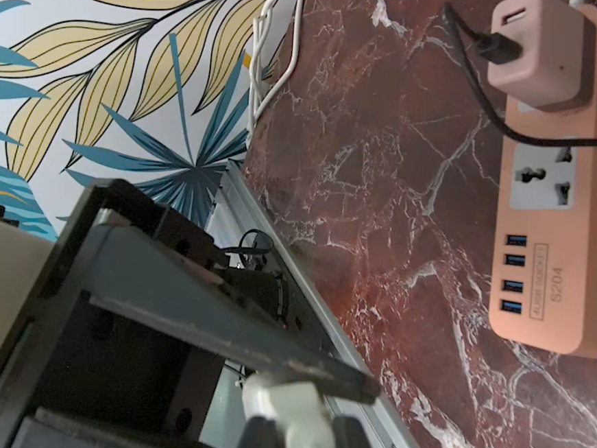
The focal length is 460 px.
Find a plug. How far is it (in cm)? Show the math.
Location: (539, 49)
Endpoints: (495, 26), (592, 78)
Size in pixels = √((592 - 495)² + (78 - 26)²) = 110 px
True size ≈ 5.2 cm
Depth = focal length · true size / size in pixels = 460 · 5.2 / 110 = 21.7 cm
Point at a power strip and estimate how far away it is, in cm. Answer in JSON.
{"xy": [561, 221], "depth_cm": 22.1}
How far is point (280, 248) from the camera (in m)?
0.53
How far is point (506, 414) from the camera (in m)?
0.26
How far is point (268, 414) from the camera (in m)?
0.10
